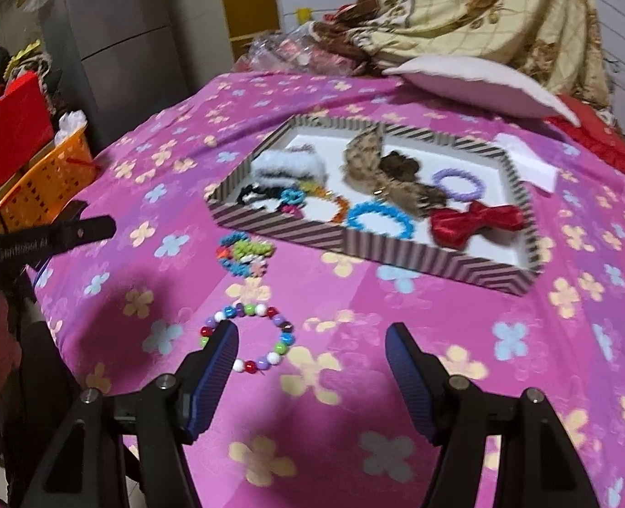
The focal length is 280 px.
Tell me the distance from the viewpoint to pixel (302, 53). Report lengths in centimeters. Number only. 82.2
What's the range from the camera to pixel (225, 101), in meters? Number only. 0.616
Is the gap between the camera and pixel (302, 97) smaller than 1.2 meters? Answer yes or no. yes
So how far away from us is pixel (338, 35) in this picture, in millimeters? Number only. 773
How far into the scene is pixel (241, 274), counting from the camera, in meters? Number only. 0.249
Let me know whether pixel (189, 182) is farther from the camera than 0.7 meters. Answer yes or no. no
